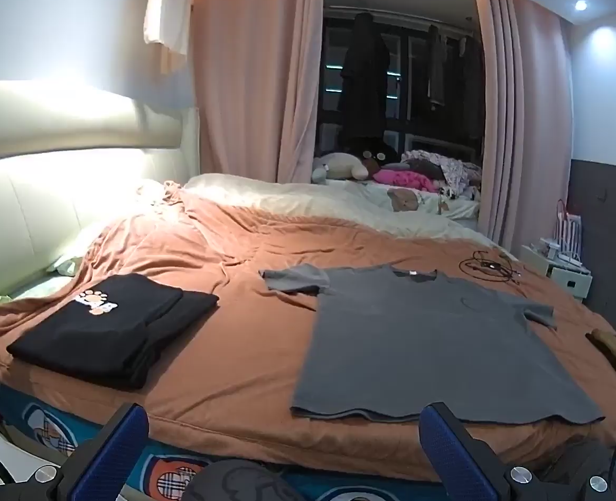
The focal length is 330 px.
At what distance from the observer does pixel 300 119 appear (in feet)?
5.691

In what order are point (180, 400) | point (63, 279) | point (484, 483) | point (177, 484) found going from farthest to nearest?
point (63, 279) > point (180, 400) > point (177, 484) > point (484, 483)

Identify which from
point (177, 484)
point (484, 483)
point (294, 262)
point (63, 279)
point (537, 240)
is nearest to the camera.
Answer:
point (484, 483)

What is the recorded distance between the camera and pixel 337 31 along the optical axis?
2344 mm

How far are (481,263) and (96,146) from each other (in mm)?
1511

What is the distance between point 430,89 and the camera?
208.7 cm

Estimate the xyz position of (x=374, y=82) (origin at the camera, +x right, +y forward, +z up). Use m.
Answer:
(0.500, 2.146, 1.257)

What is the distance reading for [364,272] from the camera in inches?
36.77

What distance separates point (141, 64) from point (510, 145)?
215.6cm

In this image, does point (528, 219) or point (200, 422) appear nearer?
point (200, 422)

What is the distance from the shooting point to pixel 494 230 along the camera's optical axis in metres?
1.877

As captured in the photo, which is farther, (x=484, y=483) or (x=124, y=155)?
(x=124, y=155)

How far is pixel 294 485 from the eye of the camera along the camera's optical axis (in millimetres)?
271

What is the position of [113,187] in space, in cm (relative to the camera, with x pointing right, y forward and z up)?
(-72.5, 107.0, 27.1)

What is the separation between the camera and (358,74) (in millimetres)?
2116

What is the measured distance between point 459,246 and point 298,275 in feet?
2.631

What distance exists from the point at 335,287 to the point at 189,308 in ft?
1.221

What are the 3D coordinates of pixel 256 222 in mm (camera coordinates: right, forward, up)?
(-205, 1300, 114)

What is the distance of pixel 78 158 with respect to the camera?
87.5 centimetres

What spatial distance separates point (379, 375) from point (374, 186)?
170.8 cm

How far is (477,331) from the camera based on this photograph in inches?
22.70

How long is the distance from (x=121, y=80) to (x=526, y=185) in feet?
7.756

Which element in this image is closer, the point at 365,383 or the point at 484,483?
the point at 484,483
